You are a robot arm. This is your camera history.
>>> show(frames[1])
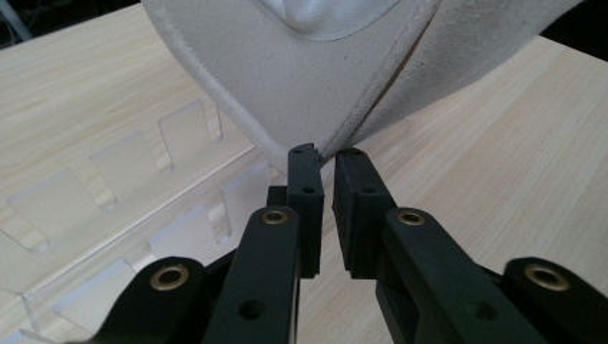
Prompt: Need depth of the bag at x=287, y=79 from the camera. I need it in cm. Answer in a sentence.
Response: Relative to the camera, the bag at x=287, y=79 sits at a depth of 17.0 cm.

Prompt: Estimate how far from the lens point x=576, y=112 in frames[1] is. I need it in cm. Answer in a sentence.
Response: Measured from the camera, point x=576, y=112 in frames[1] is 28.4 cm away.

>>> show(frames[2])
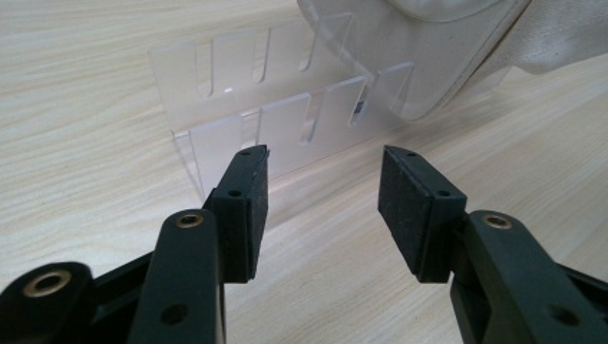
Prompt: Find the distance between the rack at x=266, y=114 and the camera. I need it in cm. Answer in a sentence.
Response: Judging by eye, the rack at x=266, y=114 is 15.3 cm from the camera.

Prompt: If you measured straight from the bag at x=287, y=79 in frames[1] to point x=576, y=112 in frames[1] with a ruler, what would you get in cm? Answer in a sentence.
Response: A string stretched from the bag at x=287, y=79 in frames[1] to point x=576, y=112 in frames[1] would measure 28.5 cm.

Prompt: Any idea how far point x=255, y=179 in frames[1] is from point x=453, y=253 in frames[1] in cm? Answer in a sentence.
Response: In the real scene, point x=255, y=179 in frames[1] and point x=453, y=253 in frames[1] are separated by 10.8 cm, point to point.

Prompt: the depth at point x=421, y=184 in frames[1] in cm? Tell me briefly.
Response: Point x=421, y=184 in frames[1] is at a depth of 23.3 cm.

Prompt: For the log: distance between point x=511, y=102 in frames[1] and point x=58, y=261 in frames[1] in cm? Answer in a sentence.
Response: The distance from point x=511, y=102 in frames[1] to point x=58, y=261 in frames[1] is 37.8 cm.

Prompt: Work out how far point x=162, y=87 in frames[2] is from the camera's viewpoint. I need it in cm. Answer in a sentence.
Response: The camera sees point x=162, y=87 in frames[2] at a depth of 18.5 cm.

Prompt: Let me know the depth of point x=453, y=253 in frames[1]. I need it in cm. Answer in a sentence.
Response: Point x=453, y=253 in frames[1] appears at a camera distance of 6.4 cm.

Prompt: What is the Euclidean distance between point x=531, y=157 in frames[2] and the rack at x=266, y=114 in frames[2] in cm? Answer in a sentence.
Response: The distance separating point x=531, y=157 in frames[2] and the rack at x=266, y=114 in frames[2] is roughly 23.3 cm.

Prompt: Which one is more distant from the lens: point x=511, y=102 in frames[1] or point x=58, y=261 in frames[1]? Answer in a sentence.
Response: Measured from the camera, the farther of point x=511, y=102 in frames[1] and point x=58, y=261 in frames[1] is point x=511, y=102 in frames[1].

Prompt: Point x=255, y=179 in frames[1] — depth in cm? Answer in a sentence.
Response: From where the picture was taken, point x=255, y=179 in frames[1] is about 15.6 cm away.

